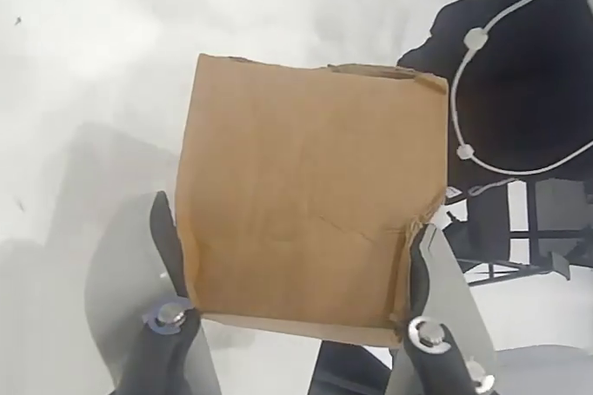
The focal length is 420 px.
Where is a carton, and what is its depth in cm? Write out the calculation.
Location: (312, 160)
Opposite edges: (177, 175), (431, 215)
Size in pixels = √((431 − 177)² + (215 − 175)²) = 257 px
Physical size ≈ 7.8 cm
Distance = focal length × physical size / size in pixels = 420 × 7.8 / 257 = 12.7 cm
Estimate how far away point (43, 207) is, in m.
0.16
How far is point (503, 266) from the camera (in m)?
1.60
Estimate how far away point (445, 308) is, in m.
0.10
